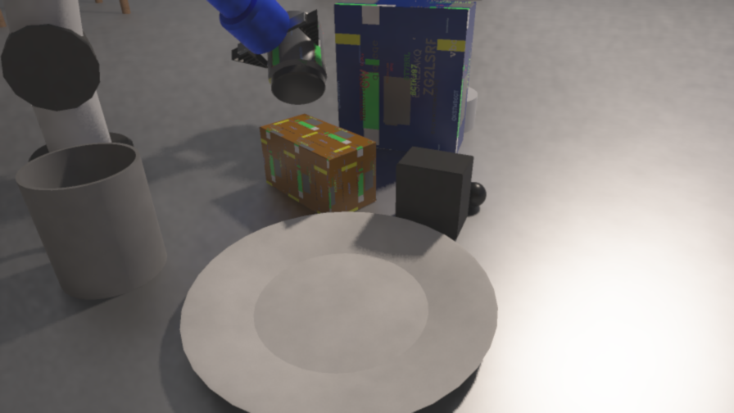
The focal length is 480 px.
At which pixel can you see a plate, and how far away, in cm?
(339,316), 38.0 cm

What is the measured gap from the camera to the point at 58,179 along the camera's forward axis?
0.423m

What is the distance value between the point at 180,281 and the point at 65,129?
26.6 centimetres

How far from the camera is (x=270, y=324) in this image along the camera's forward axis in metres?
0.374

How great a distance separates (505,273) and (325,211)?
0.192 metres

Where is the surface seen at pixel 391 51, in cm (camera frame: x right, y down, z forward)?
(3.1, -19.3, 60.1)

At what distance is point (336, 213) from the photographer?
19.22 inches

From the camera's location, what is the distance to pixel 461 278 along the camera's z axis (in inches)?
15.94

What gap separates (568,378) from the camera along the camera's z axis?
33.1 cm

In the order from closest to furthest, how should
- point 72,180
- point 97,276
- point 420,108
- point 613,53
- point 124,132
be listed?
point 97,276 → point 72,180 → point 420,108 → point 124,132 → point 613,53

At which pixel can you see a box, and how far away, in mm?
(404, 70), 608 mm

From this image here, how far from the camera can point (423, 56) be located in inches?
23.31

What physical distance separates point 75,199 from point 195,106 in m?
0.514

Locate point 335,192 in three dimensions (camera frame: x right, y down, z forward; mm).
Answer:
(-32, -14, 495)

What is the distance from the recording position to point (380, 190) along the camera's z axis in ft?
1.863

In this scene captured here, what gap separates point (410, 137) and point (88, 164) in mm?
380

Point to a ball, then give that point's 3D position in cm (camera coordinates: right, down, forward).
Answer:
(477,194), at (11.7, -1.3, 51.5)

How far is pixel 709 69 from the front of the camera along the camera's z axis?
101.2 centimetres

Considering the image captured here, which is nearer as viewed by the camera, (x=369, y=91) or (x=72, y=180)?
(x=72, y=180)

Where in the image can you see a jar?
(297, 67)

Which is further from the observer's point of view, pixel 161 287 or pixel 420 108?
pixel 420 108
